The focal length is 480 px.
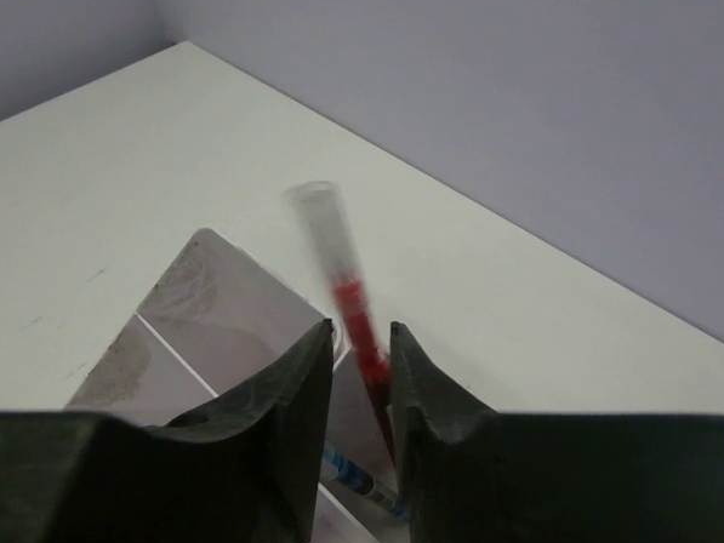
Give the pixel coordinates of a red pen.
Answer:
(349,304)

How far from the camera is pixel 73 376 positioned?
0.329 meters

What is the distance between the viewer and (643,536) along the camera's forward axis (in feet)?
0.093

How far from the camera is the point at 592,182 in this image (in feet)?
1.033

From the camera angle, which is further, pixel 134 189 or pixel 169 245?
pixel 134 189

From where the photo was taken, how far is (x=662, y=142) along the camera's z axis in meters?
0.265

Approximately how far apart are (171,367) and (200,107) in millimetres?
408

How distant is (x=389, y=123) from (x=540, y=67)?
16.5 centimetres

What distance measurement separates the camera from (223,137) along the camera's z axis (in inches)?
19.49

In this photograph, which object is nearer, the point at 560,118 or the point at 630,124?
the point at 630,124

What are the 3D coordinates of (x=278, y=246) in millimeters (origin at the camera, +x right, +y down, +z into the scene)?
(-68, -20, 394)

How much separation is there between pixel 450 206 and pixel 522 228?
6.3 cm

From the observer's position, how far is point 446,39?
1.089 feet

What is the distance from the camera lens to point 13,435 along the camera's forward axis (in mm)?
34

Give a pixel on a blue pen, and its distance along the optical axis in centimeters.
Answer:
(362, 481), 19.0 centimeters

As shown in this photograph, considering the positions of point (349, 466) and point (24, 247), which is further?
point (24, 247)

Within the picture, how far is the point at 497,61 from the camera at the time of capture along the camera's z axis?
0.313 meters

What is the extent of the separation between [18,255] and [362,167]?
0.998 ft

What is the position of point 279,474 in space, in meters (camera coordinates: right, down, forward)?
(-0.014, 0.034, 0.080)
